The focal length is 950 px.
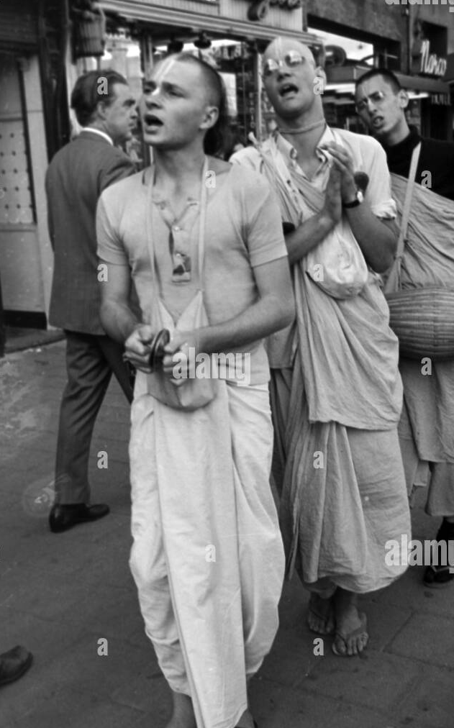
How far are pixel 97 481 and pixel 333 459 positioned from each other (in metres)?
2.33

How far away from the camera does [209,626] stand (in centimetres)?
249

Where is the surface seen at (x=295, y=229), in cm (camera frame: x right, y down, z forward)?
(21, -42, 302)

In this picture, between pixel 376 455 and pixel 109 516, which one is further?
pixel 109 516

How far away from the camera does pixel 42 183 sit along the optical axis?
9014mm

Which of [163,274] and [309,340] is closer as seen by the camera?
[163,274]

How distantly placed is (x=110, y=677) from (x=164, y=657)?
599 mm

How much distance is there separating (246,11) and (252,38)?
335 millimetres

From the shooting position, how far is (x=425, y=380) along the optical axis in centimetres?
373

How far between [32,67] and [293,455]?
6.73 metres

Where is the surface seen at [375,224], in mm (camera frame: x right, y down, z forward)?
(469, -440, 3027)

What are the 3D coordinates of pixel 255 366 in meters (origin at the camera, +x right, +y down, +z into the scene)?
(0.08, 0.01, 2.62)

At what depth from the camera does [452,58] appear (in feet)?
53.1

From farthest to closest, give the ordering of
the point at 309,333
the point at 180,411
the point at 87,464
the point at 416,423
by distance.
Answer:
the point at 87,464, the point at 416,423, the point at 309,333, the point at 180,411

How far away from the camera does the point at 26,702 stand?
2970 millimetres

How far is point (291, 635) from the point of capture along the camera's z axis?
339cm

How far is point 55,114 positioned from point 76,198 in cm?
468

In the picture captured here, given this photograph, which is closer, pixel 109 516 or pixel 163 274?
pixel 163 274

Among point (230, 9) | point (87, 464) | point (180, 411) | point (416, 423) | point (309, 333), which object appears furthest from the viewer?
point (230, 9)

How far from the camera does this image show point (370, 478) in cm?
316

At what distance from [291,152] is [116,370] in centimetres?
177

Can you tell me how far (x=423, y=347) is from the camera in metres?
3.46

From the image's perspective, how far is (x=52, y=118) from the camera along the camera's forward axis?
8.86 meters
